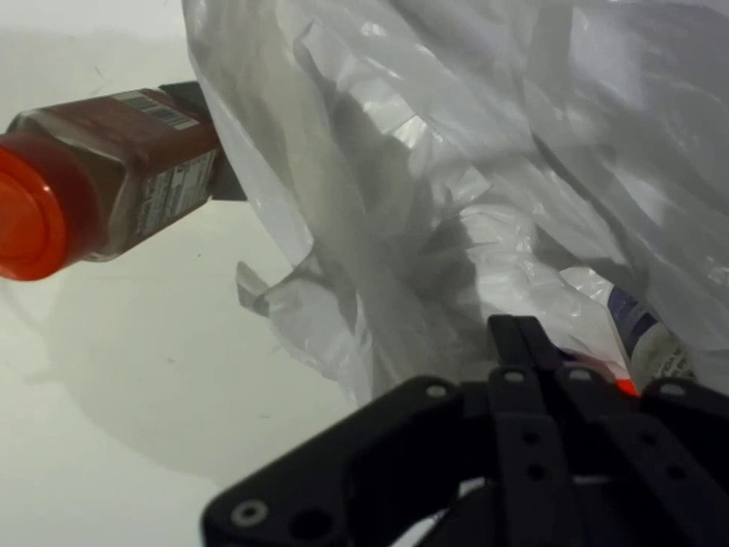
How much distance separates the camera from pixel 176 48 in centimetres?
25.4

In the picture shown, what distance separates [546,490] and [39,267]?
0.166m

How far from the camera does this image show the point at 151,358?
33.3 centimetres

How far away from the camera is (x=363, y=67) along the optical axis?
231mm

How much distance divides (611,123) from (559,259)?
0.062 m

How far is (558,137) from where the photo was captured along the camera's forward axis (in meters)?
0.219

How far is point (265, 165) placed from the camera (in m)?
0.199

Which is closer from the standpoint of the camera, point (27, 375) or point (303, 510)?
point (303, 510)

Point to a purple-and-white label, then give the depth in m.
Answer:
(658, 342), 0.190 m

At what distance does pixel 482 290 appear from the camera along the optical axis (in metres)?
0.259

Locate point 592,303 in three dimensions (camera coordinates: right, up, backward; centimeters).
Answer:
(10.6, -1.4, -25.0)

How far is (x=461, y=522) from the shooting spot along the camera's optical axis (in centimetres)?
8.6

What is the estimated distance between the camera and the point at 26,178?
0.171m

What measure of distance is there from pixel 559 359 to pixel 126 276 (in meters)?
0.250

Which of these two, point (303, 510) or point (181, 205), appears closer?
point (303, 510)

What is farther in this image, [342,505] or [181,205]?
[181,205]

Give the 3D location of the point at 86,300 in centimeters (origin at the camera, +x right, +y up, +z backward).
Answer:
(-15.4, -1.5, -32.6)

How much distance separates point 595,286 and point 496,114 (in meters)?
0.090
